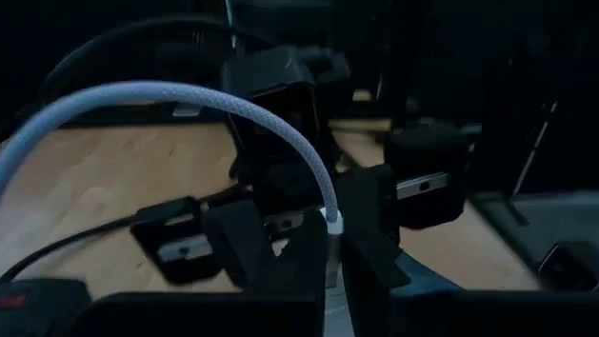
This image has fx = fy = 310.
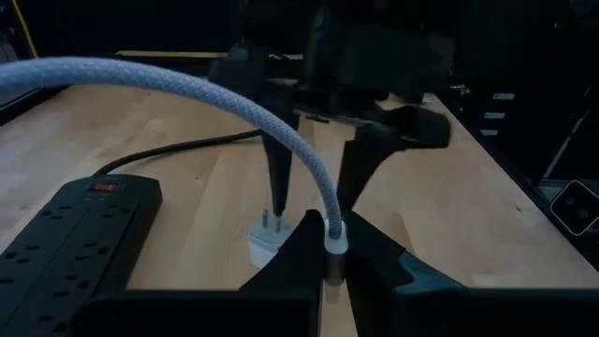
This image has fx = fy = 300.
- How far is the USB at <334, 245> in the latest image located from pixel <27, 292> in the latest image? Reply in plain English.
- It's about 233 mm.
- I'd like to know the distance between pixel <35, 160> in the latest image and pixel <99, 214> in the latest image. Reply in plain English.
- About 200 mm, straight-line.
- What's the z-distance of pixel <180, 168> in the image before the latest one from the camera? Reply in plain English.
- 413 mm from the camera.
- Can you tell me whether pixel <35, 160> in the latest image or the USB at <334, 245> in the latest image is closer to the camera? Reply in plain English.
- I'd say the USB at <334, 245> in the latest image.
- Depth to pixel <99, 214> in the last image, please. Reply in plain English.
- It's 266 mm away.
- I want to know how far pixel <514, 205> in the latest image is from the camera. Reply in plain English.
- 341 mm or so.
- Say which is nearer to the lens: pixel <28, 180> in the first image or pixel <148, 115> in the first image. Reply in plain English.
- Pixel <28, 180> in the first image, I think.
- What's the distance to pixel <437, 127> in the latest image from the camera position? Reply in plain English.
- 229 mm, roughly.
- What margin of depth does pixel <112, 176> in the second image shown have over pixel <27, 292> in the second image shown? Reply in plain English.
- Something like 112 mm.
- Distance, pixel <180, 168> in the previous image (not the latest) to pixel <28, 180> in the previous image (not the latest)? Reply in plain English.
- Straight line: 181 mm.
